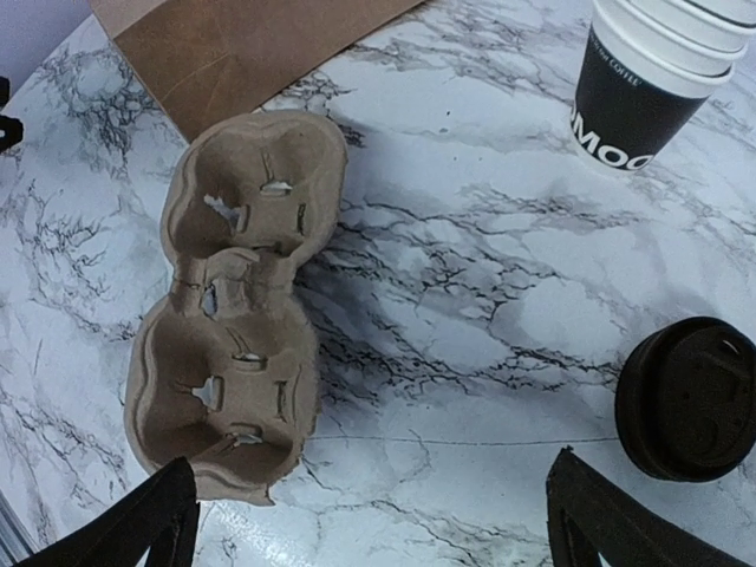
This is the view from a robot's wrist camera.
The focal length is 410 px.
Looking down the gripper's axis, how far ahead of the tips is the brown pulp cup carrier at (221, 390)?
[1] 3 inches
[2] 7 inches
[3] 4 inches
3
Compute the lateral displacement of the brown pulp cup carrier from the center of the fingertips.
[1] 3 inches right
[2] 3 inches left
2
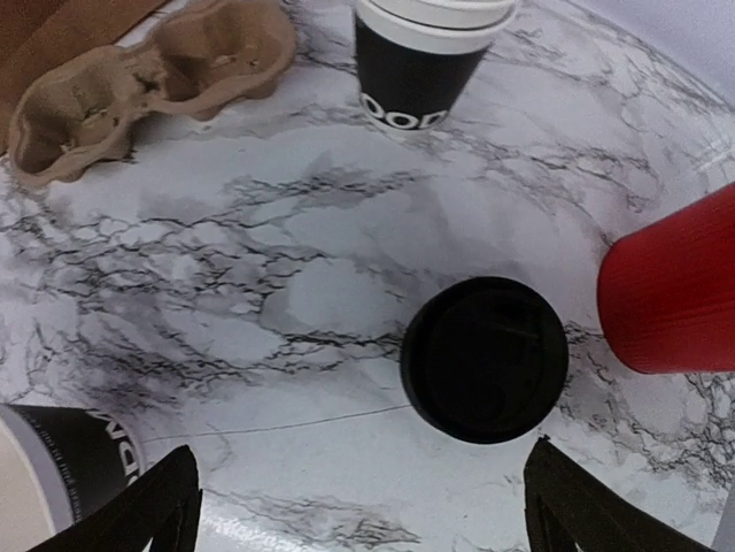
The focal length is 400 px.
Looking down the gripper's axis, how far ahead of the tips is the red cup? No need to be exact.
4 inches
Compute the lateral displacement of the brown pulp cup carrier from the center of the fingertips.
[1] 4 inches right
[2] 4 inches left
2
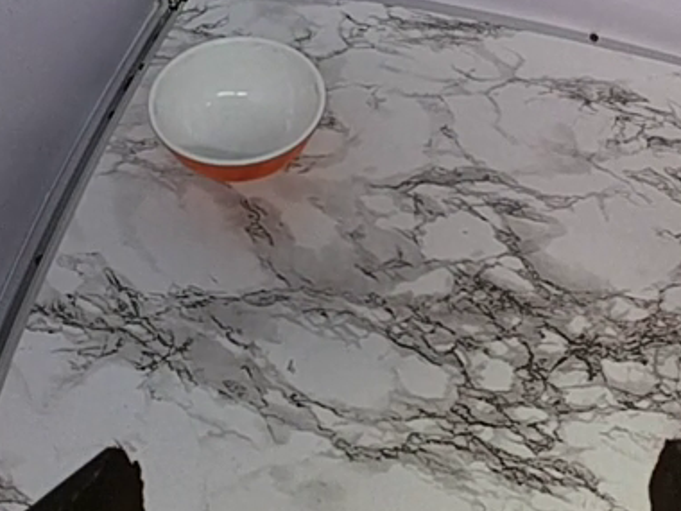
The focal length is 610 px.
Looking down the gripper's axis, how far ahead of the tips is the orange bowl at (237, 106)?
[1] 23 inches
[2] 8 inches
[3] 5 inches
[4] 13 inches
4
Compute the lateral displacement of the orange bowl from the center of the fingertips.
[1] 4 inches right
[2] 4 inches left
2
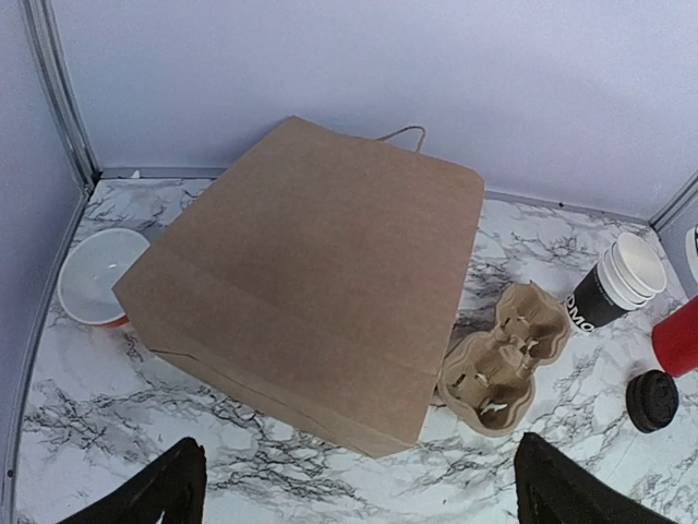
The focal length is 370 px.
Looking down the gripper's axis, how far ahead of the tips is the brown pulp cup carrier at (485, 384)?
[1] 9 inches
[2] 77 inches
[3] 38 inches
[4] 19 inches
1
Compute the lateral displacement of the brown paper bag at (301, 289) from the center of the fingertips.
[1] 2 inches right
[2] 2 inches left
2
